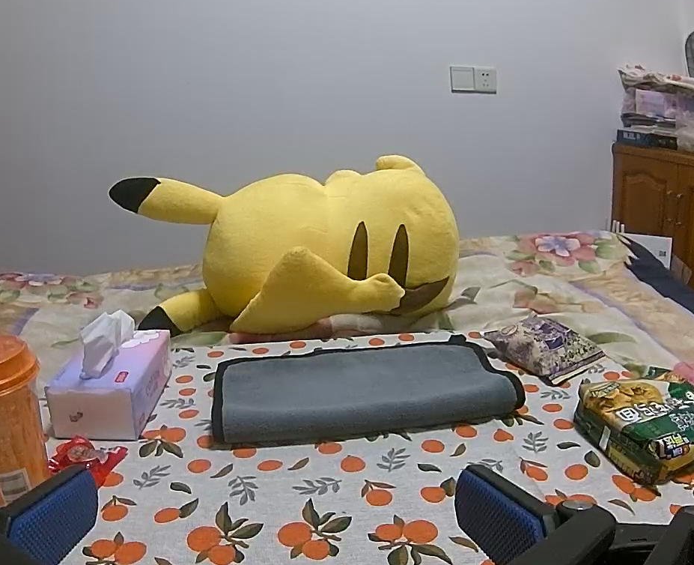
Prompt: Which has the lower depth value, the surface at (546, 430) or the surface at (617, 84)?
Response: The surface at (546, 430)

Prompt: Which has the lower depth value, the surface at (148, 473) or the surface at (604, 29)?
Response: The surface at (148, 473)

Prompt: Which has the lower depth value, the surface at (166, 231) or the surface at (259, 351)?
Response: The surface at (259, 351)

